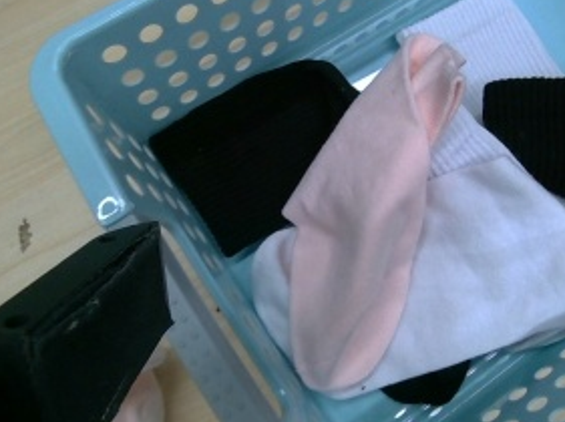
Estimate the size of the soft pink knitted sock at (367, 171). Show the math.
Real size ≈ 14.9 cm
Opposite edges: (308, 385), (401, 49)
Size in the image = √((401 − 308)² + (385 − 49)²) = 349 px
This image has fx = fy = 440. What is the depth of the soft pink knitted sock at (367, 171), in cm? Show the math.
Distance = focal length × real size / size in the image = 440 × 14.9 / 349 = 18.8 cm
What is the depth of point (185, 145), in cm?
21.0
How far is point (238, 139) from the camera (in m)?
0.215
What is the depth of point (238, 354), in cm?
13.5
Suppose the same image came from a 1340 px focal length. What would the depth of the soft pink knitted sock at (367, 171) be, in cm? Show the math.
Distance = focal length × real size / size in the image = 1340 × 14.9 / 349 = 57.2 cm
